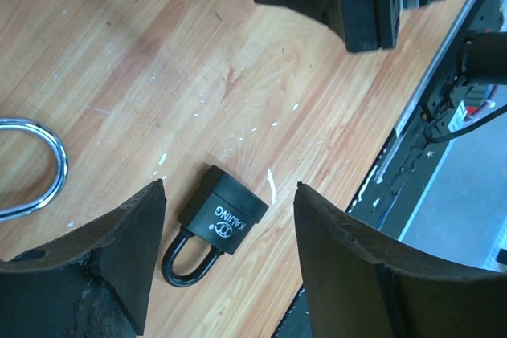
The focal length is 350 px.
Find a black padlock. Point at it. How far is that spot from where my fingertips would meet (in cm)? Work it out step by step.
Where the fingertips would meet: pixel (229, 189), depth ≈ 14.9 cm
Black padlock: pixel (222, 211), depth ≈ 24.5 cm
Forward = object depth - fingertip depth = 24.5 - 14.9 = 9.6 cm
Right of the fingertips ≈ -0.6 cm
Down from the fingertips ≈ 2.7 cm
Straight-line distance = √(forward² + right² + down²) = √(9.6² + (-0.6)² + 2.7²) = 10.0 cm
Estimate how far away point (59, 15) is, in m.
0.19
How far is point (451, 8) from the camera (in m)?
0.41
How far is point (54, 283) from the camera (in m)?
0.06
